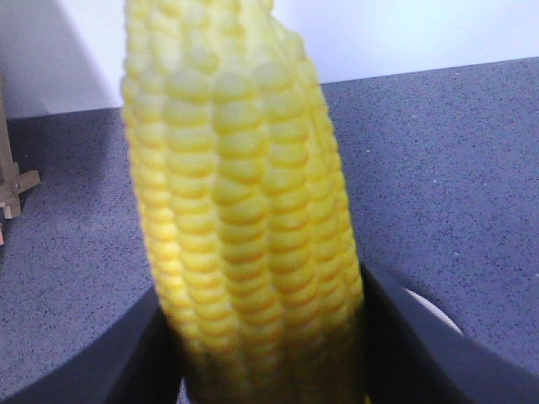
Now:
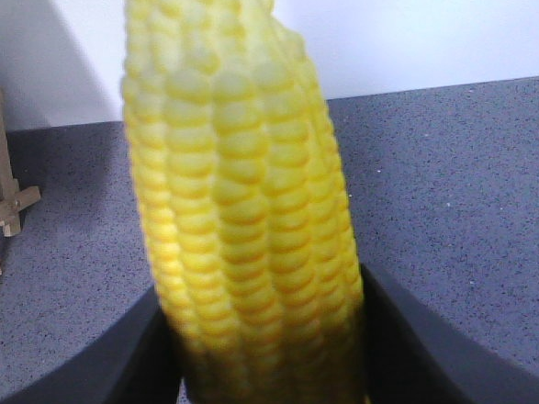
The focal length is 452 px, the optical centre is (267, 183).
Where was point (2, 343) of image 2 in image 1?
[3, 320]
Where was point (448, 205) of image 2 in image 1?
[434, 181]
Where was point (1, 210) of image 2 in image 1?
[1, 192]
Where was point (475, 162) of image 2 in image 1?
[460, 140]
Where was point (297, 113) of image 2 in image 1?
moved
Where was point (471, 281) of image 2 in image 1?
[456, 252]
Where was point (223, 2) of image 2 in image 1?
moved
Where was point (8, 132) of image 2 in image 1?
[8, 119]
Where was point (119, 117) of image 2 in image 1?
[116, 104]
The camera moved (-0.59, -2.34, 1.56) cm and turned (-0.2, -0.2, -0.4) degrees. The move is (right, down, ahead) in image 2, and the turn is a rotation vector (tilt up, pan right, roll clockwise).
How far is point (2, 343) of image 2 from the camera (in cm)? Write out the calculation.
Match in image 1: (3, 320)
Lens distortion: small
Corrected for the turn = (3, 320) rotated by (0.2, 0.2, 0.4) degrees = (4, 316)
Disparity in y = 316 - 343 = -27 px
Pixels from centre = 316 - 183 = 133 px
Depth = (focal length * move down - pixels from centre * move ahead) / disparity = (452 * (-2.34) - 133 * 1.56) / (-27) = (-1057.68 - 207.48) / (-27) = -1265.16 / (-27) = 46.9 cm
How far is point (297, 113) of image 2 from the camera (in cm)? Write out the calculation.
Match in image 1: it moved, so can't triangulate
Depth by eye: about 8.1 cm
